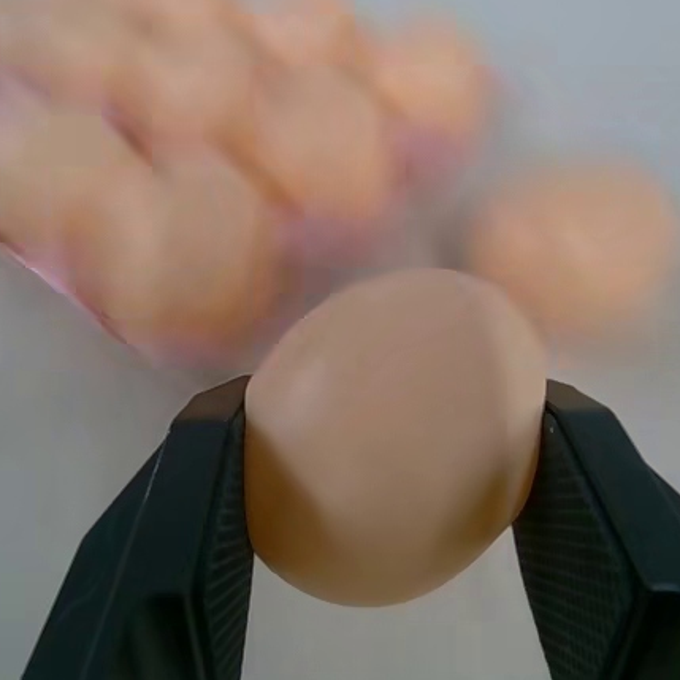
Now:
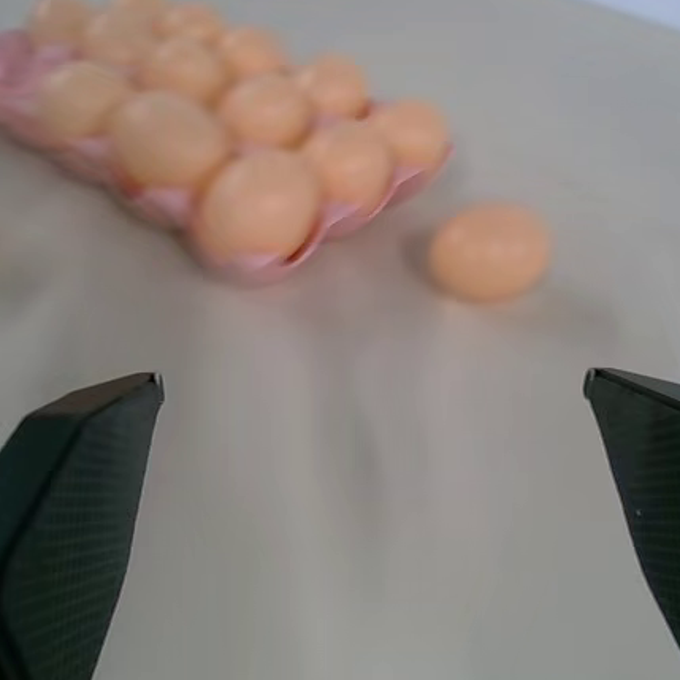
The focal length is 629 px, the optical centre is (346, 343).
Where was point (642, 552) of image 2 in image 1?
on the gripper
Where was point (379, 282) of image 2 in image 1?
hidden
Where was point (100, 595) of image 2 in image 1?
on the gripper
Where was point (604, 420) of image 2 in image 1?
on the gripper
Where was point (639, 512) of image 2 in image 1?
on the gripper
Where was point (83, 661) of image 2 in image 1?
on the gripper
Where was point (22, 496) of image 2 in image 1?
on the gripper
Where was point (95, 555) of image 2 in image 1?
on the gripper
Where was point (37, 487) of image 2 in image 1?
on the gripper
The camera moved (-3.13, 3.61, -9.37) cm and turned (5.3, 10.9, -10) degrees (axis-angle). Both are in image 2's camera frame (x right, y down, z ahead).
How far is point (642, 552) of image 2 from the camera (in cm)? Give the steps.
In image 1: it moves with the camera, so can't triangulate
Depth: about 8.6 cm
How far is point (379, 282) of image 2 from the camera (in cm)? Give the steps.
In image 1: hidden, so can't triangulate
Depth: about 24.8 cm
